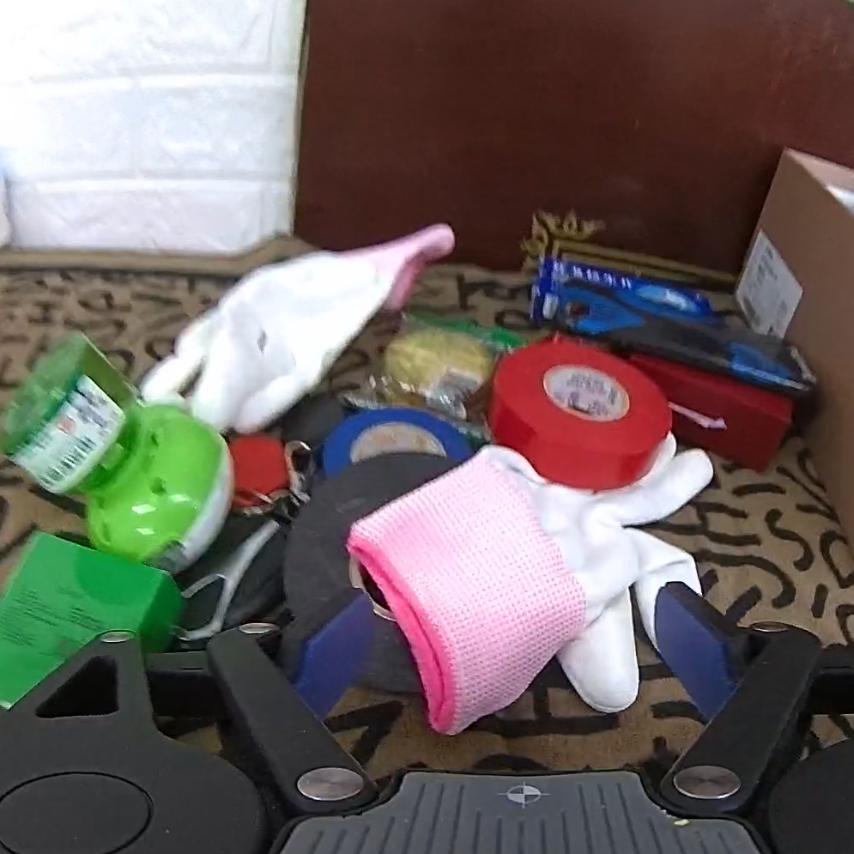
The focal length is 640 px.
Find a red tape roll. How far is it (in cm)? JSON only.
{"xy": [580, 413], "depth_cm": 25.1}
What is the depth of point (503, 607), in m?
0.188
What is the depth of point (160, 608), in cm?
16.8
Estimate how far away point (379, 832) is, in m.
0.050
